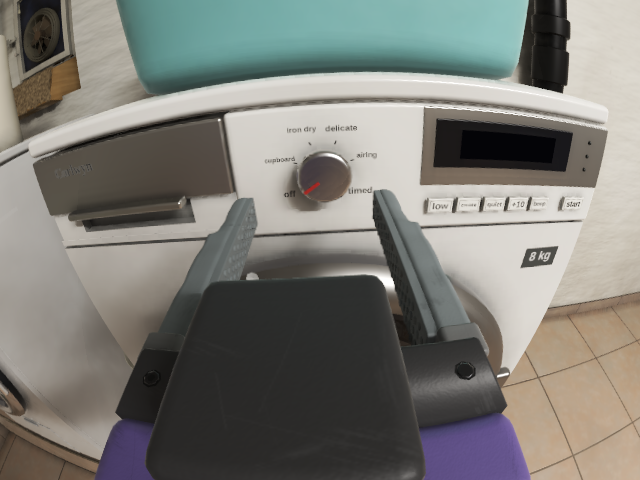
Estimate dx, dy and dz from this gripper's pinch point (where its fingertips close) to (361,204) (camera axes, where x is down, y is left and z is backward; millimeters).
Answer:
(-11, -37, -83)

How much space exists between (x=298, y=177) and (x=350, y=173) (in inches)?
1.45

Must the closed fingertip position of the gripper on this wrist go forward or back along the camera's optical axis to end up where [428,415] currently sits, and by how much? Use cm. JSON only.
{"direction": "back", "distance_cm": 12.0}

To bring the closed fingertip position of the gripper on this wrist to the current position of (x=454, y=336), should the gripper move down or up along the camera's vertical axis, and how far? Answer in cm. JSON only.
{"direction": "down", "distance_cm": 4.3}

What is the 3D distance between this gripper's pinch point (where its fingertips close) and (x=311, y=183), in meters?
0.05

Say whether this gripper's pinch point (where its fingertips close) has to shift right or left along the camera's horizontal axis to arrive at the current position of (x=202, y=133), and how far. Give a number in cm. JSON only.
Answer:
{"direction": "left", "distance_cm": 8.6}

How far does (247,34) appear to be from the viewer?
0.816 ft

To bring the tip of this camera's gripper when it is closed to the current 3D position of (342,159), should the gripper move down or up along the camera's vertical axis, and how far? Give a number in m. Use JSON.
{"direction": "up", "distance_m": 0.038}

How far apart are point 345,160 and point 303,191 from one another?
0.04 m

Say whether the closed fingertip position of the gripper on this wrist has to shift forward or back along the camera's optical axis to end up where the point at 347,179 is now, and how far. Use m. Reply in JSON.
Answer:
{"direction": "forward", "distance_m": 0.048}

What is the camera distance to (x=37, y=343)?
429mm

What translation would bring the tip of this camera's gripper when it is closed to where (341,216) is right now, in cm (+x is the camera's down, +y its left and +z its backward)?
(-0.2, -2.1, -8.9)

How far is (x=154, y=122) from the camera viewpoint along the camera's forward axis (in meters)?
0.21

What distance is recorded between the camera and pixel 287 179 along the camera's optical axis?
23.9 centimetres

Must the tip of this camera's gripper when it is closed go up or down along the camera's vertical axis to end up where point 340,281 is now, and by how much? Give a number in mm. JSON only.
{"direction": "down", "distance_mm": 25}

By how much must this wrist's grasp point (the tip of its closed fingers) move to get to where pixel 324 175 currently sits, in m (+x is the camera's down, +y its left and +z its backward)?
(-0.027, -0.007, -0.046)

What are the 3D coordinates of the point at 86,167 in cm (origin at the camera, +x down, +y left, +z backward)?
(-6.7, 21.5, -22.4)

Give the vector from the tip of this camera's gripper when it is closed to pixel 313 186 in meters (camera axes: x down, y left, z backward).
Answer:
(-0.020, 0.001, -0.049)

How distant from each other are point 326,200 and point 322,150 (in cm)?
3.7

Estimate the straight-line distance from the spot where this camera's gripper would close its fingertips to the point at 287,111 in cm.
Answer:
8.9
